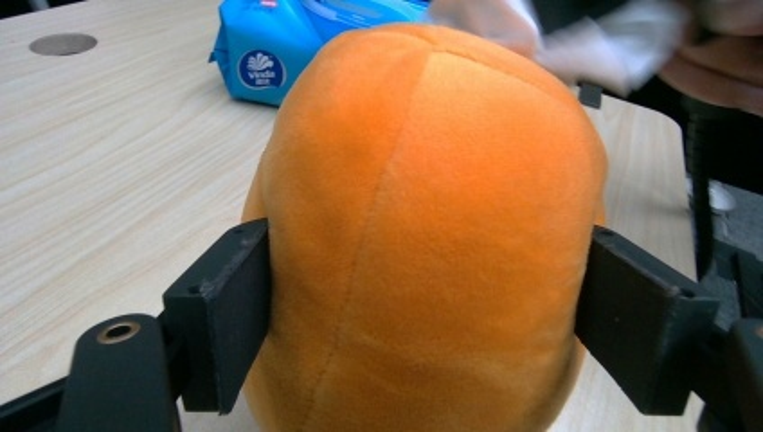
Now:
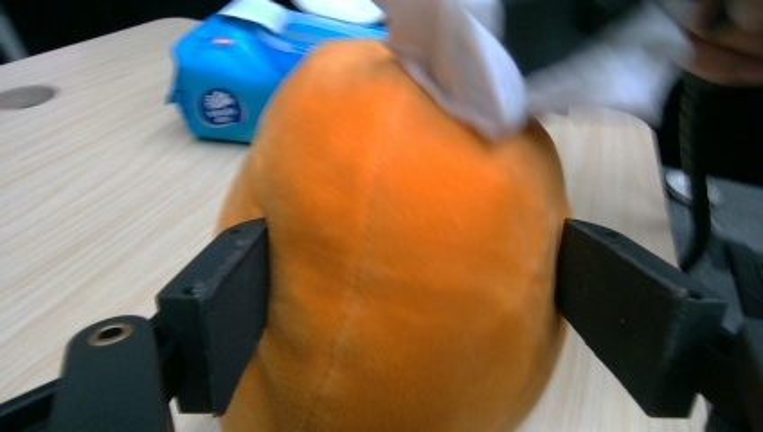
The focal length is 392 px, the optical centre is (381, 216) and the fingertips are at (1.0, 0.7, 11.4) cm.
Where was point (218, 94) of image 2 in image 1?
[260, 56]
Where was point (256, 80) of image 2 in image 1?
[298, 45]
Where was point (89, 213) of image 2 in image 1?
[132, 162]
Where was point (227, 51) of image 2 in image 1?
[273, 14]
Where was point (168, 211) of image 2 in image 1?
[208, 166]
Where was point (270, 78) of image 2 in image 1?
[312, 44]
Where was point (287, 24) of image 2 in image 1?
out of view
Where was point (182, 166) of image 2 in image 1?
[221, 124]
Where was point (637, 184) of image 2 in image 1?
[662, 183]
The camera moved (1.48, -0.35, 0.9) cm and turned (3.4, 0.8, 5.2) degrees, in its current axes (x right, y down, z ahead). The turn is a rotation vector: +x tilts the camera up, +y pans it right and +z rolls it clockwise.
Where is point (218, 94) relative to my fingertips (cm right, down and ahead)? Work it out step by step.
Same point in image 1: (260, 56)
Lens distortion: small
Corrected for the turn = (260, 56) rotated by (-3.4, -0.8, -5.2) degrees = (244, 93)
Parallax in x = 244 − 218 = 26 px
Pixels from centre = 244 − 381 = -137 px
Depth = (focal length × move right − pixels from centre × move ahead) / parallax = (392 × 1.48 − (-137) × 0.9) / 26 = (580.16 − (-123.3)) / 26 = 703.46 / 26 = 27.1 cm
Right of the camera = (x − centre x) × depth / focal length = (218 − 381) × 27.1 / 392 = -11.3 cm
Down from the camera = (y − centre y) × depth / focal length = (94 − 216) × 27.1 / 392 = -8.4 cm
Offset = (right, down, depth) − fingertips = (-11.3, -8.4, 27.1) − (1.0, 0.7, 11.4) = (-12.3, -9.1, 15.7) cm
Is that point where the fingertips would close? no
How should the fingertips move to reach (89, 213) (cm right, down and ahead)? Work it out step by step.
Same point in image 1: (132, 162)
Lens distortion: small
Corrected for the turn = (132, 162) rotated by (-3.4, -0.8, -5.2) degrees = (123, 208)
Parallax in x = 123 − 89 = 34 px
Pixels from centre = 123 − 381 = -258 px
Depth = (focal length × move right − pixels from centre × move ahead) / parallax = (392 × 1.48 − (-258) × 0.9) / 34 = (580.16 − (-232.2)) / 34 = 812.36 / 34 = 23.9 cm
Right of the camera ≈ -18.0 cm
Down from the camera ≈ -0.2 cm
Offset = (right, down, depth) − fingertips = (-18.0, -0.2, 23.9) − (1.0, 0.7, 11.4) = (-19.0, -0.9, 12.5) cm
Is that point where the fingertips would close? no
